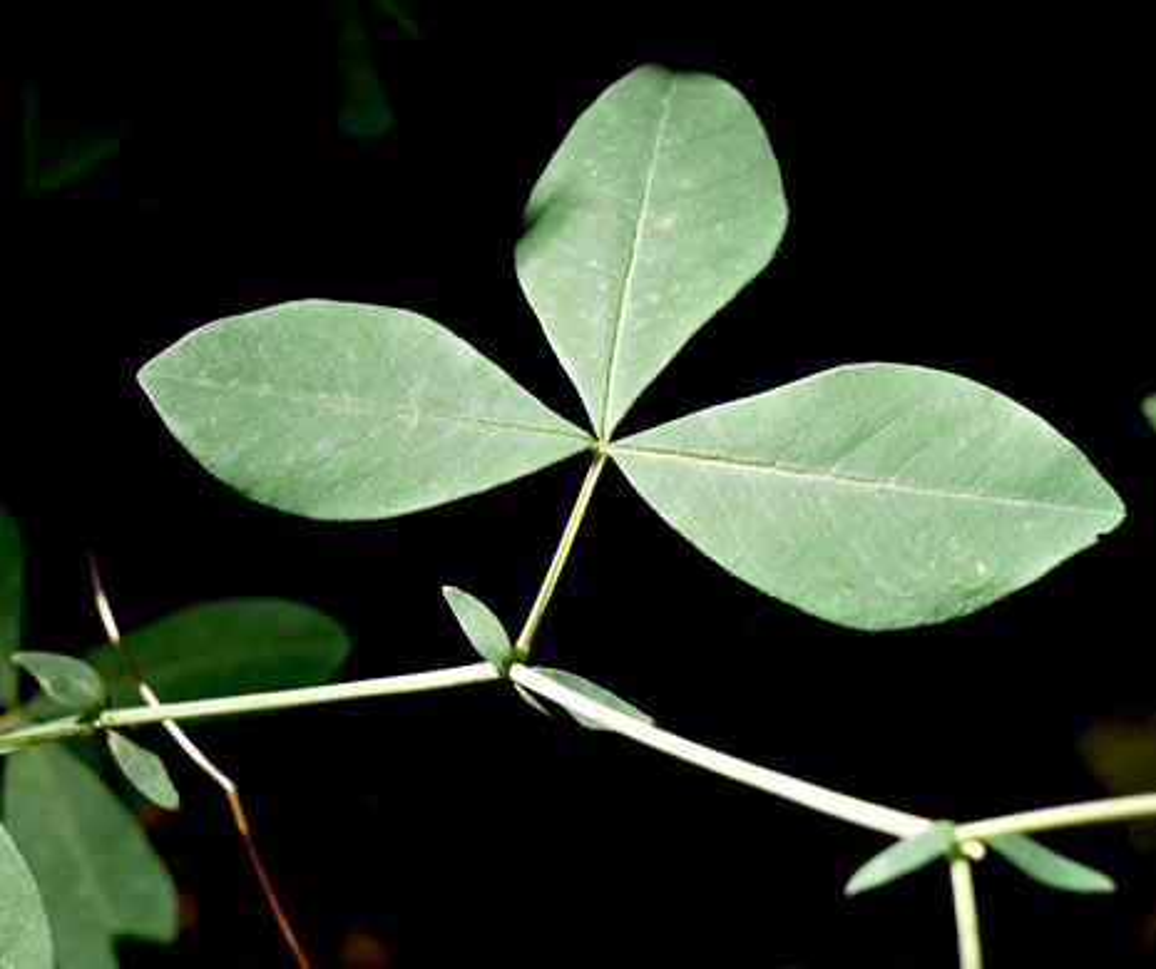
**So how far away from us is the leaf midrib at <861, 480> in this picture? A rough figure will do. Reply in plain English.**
Maybe 159mm.

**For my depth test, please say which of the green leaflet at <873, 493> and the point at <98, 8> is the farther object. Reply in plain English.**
The point at <98, 8> lies farther out.

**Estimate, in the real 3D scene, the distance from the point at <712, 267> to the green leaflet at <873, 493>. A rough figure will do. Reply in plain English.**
Around 29mm, point to point.

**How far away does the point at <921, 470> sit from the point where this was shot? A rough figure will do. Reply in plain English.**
Depth: 158mm.

